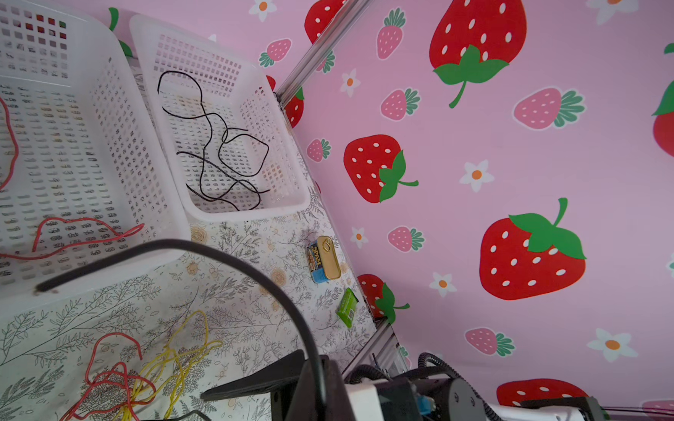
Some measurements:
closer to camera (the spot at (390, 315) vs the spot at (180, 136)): The spot at (180, 136)
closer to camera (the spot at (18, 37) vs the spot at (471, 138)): The spot at (18, 37)
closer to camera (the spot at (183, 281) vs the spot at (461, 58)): The spot at (183, 281)
